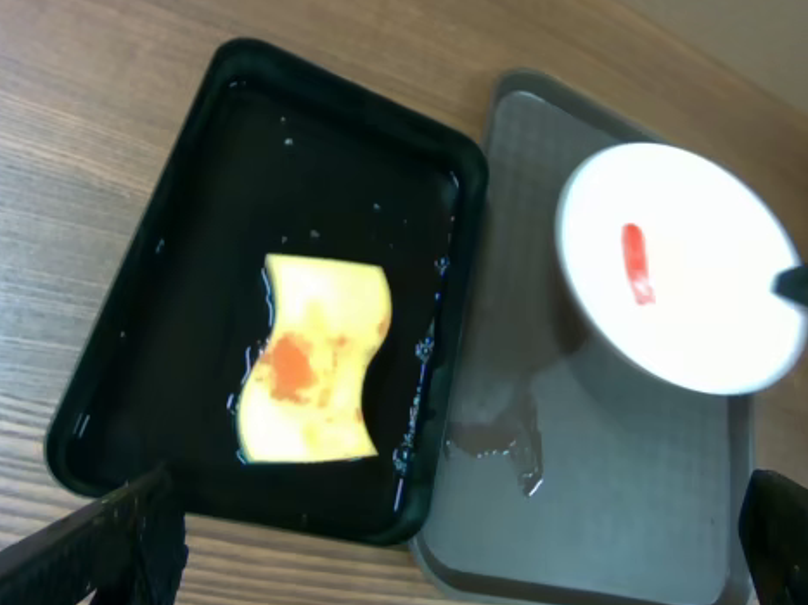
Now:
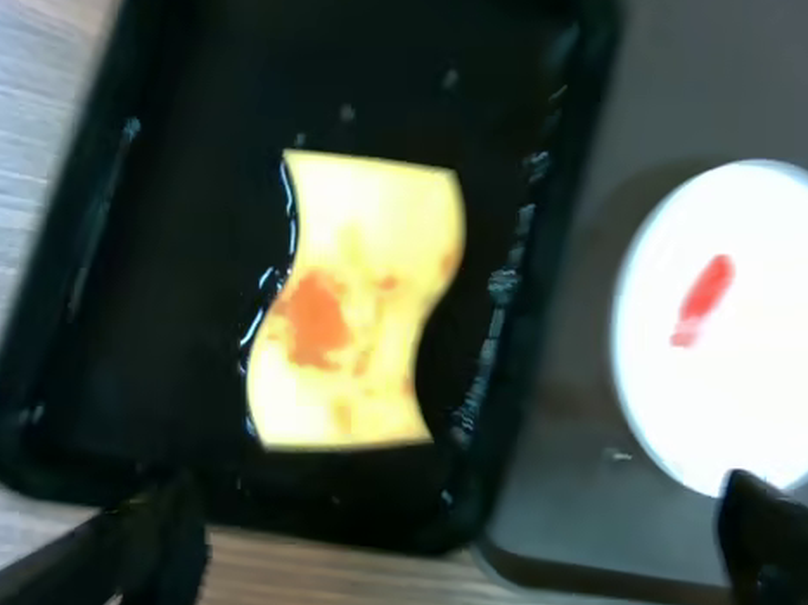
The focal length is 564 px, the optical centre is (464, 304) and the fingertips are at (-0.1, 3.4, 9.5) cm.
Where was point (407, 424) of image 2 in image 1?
[359, 443]
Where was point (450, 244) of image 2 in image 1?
[382, 315]
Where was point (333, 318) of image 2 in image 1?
[302, 366]
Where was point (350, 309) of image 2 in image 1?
[314, 360]
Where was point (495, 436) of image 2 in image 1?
[425, 456]
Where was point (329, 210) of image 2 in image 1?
[298, 292]
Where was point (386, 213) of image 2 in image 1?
[337, 294]
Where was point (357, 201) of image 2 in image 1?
[317, 285]
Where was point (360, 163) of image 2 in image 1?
[318, 261]
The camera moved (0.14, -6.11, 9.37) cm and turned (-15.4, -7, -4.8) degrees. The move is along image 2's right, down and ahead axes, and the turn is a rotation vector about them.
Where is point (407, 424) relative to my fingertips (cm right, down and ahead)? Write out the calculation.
Same point in image 1: (359, 443)
Lens distortion: small
Without the rotation = (359, 443) rotated by (15.4, 7, 4.8) degrees = (427, 282)
Disparity in y = 282 - 424 = -142 px
Pixels from centre = 282 - 304 = -22 px
Depth = (focal length × move down - pixels from centre × move ahead) / disparity = (564 × (-6.11) - (-22) × 9.37) / (-142) = (-3446.04 - (-206.14)) / (-142) = -3239.9 / (-142) = 22.8 cm
Right of the camera = (x - centre x) × depth / focal length = (407 - 464) × 22.8 / 564 = -2.3 cm
Down from the camera = (y - centre y) × depth / focal length = (424 - 304) × 22.8 / 564 = 4.9 cm
Offset = (right, down, depth) - fingertips = (-2.3, 4.9, 22.8) - (-0.1, 3.4, 9.5) = (-2.2, 1.5, 13.3) cm
Between the fingers? no
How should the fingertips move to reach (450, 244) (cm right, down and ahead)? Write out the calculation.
Same point in image 1: (382, 315)
Lens distortion: small
Without the rotation = (382, 315) rotated by (15.4, 7, 4.8) degrees = (456, 157)
Disparity in y = 157 - 244 = -87 px
Pixels from centre = 157 - 304 = -147 px
Depth = (focal length × move down - pixels from centre × move ahead) / disparity = (564 × (-6.11) - (-147) × 9.37) / (-87) = (-3446.04 - (-1377.39)) / (-87) = -2068.65 / (-87) = 23.8 cm
Right of the camera = (x - centre x) × depth / focal length = (450 - 464) × 23.8 / 564 = -0.6 cm
Down from the camera = (y - centre y) × depth / focal length = (244 - 304) × 23.8 / 564 = -2.5 cm
Offset = (right, down, depth) - fingertips = (-0.6, -2.5, 23.8) - (-0.1, 3.4, 9.5) = (-0.5, -5.9, 14.3) cm
Between the fingers? no
